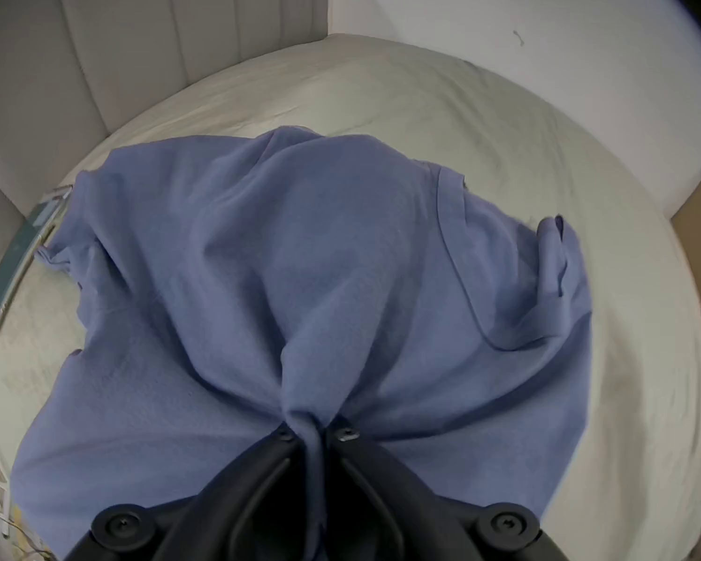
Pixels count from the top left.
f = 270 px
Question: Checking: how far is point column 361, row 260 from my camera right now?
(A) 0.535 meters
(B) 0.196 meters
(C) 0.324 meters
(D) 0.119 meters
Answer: (D) 0.119 meters

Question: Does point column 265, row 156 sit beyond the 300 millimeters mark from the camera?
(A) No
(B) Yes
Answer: (A) No

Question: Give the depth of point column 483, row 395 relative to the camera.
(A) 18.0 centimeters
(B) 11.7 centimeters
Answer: (B) 11.7 centimeters

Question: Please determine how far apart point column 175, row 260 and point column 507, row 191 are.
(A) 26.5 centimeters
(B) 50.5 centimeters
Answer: (A) 26.5 centimeters

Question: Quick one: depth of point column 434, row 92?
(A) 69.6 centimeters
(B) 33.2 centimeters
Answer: (B) 33.2 centimeters

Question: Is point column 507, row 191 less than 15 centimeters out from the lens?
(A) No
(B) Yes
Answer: (A) No

